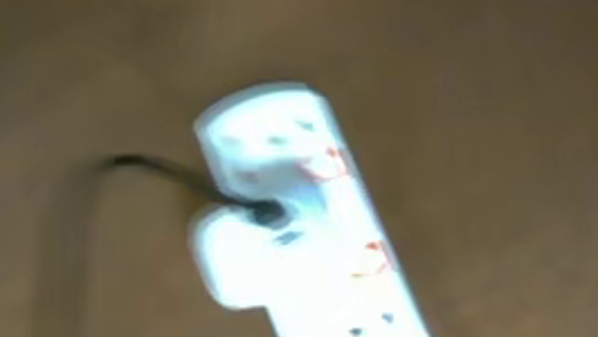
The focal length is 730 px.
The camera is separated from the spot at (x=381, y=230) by 38.9 cm.
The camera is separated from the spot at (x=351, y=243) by 36.4 cm.
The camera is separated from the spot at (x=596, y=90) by 37.5 cm.
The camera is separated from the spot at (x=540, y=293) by 36.2 cm.
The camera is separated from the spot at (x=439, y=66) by 40.0 cm.
